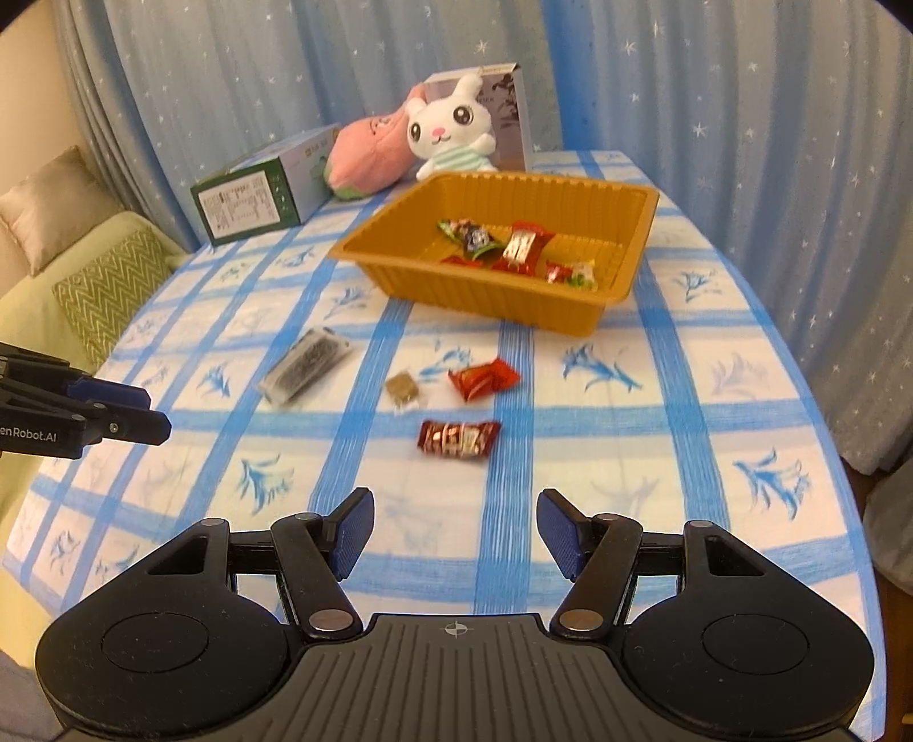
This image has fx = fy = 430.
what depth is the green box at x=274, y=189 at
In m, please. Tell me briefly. Close to 0.580 m.
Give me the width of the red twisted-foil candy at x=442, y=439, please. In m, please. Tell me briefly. Somewhere near 0.022 m.
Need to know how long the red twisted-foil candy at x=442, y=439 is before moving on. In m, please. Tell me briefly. 0.050 m or so.
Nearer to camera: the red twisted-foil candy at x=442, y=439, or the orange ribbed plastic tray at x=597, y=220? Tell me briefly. The red twisted-foil candy is closest.
